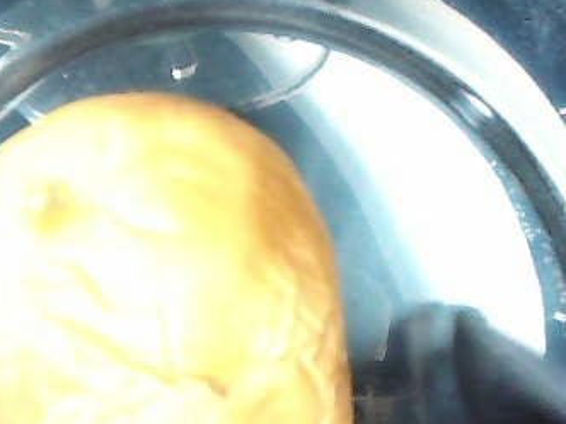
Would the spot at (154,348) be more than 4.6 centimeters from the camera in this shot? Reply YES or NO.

YES

